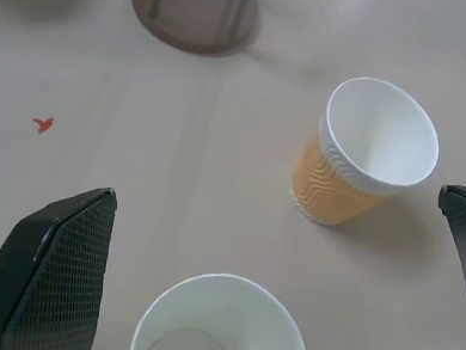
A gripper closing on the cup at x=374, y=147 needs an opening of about 3.7 inches.
